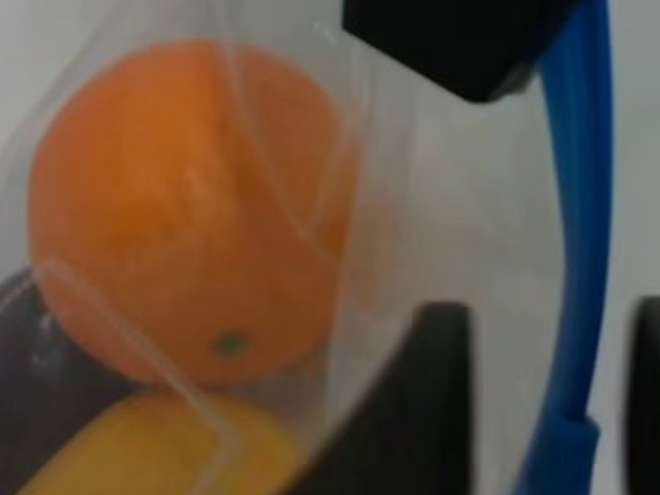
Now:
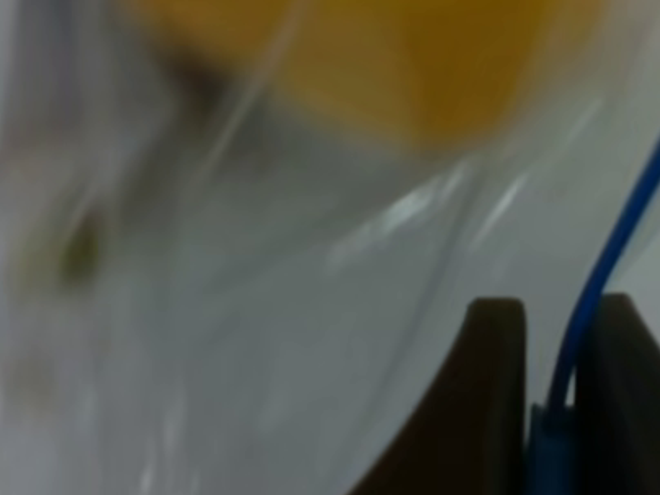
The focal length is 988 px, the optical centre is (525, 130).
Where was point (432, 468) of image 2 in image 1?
on the gripper
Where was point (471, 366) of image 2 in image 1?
on the gripper
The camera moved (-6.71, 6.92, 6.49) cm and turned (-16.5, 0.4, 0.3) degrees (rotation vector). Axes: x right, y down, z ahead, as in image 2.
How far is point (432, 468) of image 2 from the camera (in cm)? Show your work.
In image 1: it moves with the camera, so can't triangulate
Depth by eye ≈ 8.4 cm
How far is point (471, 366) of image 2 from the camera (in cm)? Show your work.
In image 1: it moves with the camera, so can't triangulate
Depth by eye ≈ 10.2 cm
